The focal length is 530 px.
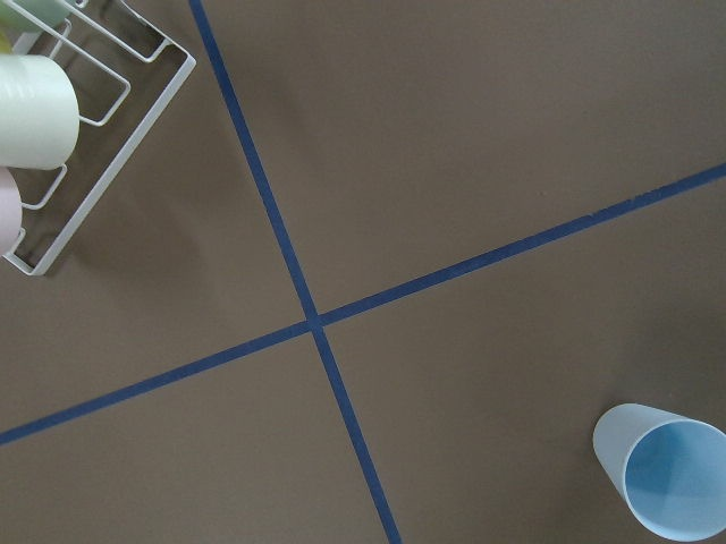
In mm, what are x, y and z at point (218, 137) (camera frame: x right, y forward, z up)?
(-119, 433, 113)

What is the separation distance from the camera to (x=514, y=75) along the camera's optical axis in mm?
415

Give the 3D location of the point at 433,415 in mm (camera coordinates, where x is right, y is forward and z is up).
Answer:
(56, 421, -112)

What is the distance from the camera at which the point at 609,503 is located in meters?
0.412

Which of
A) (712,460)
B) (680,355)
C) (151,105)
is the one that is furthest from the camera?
(151,105)

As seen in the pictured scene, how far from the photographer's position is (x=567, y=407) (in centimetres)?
41.4

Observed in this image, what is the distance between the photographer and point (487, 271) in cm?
41.7

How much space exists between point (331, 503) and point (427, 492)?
7.8 centimetres

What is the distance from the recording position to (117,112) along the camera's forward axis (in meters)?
0.437

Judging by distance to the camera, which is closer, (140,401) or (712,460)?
(712,460)

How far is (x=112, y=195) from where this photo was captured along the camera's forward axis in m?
0.440

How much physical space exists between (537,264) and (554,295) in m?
0.027

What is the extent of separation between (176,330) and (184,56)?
0.739ft

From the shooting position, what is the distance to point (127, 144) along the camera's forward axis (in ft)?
1.415

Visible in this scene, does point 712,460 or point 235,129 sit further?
point 235,129

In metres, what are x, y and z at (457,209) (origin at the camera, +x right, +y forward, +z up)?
(0.075, 0.419, 0.052)

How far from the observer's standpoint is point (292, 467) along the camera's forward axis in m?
0.430

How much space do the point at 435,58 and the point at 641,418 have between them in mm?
308

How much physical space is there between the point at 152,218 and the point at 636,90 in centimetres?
40.0

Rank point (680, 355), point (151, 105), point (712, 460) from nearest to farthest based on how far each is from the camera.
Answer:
point (712, 460) → point (680, 355) → point (151, 105)

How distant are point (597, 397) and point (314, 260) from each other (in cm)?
24.7

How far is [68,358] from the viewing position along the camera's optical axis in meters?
0.445
